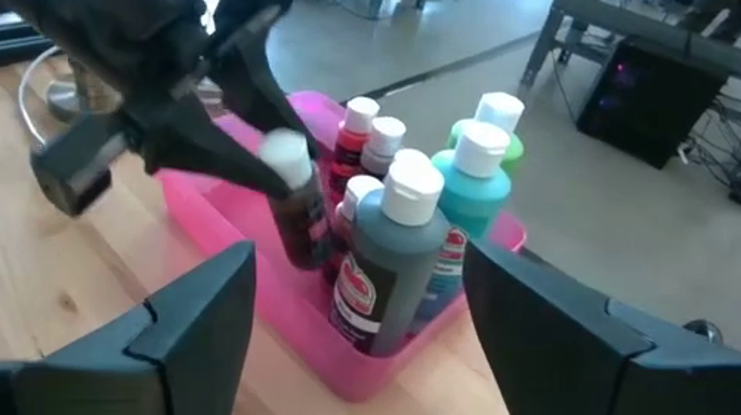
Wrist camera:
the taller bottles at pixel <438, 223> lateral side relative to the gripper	right
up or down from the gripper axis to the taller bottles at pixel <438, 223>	down
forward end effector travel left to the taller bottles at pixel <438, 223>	0.126 meters
